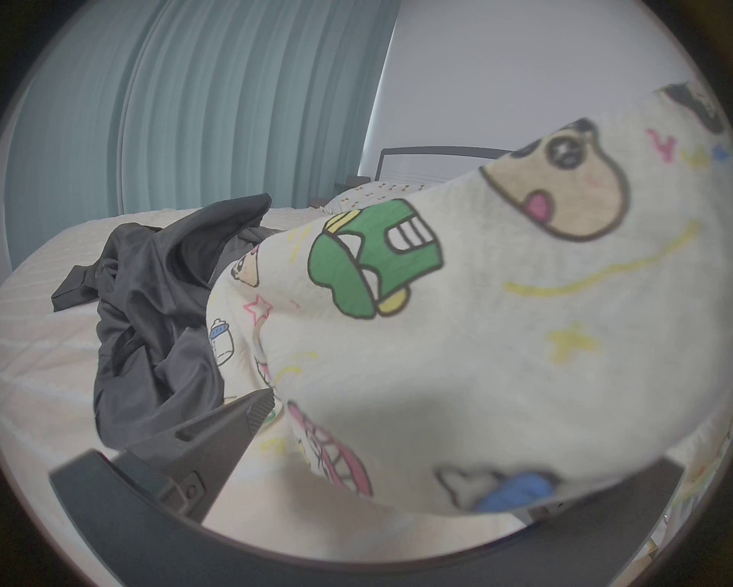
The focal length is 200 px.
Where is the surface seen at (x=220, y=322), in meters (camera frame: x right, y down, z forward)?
(-0.120, 0.024, 0.141)

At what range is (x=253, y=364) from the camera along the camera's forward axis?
0.128 m

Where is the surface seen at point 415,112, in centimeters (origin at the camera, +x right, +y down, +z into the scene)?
(28.4, -101.3, 85.0)

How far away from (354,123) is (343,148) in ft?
0.699

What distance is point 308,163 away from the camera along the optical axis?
124.7cm

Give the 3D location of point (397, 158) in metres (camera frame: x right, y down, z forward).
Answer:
(0.188, -0.774, 1.000)

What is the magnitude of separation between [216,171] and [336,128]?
0.888 m

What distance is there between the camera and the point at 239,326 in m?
0.132

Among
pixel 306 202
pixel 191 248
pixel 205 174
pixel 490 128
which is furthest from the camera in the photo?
pixel 306 202

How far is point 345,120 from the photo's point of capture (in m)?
1.173

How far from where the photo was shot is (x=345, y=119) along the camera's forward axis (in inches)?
45.77

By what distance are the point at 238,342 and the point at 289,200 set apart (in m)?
1.420

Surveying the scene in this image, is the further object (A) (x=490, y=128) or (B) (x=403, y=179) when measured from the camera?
(B) (x=403, y=179)

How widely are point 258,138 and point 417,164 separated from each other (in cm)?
98.3

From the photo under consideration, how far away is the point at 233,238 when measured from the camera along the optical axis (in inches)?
10.95

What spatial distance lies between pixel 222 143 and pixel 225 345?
55.28 inches

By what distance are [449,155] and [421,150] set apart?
19.4cm

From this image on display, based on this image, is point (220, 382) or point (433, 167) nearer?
point (220, 382)

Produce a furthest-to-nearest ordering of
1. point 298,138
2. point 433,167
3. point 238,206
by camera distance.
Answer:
point 298,138
point 433,167
point 238,206

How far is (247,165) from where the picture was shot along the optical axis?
1.006 meters

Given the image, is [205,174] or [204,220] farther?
[205,174]

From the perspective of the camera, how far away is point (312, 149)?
3.939ft

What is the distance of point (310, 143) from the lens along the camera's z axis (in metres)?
1.167
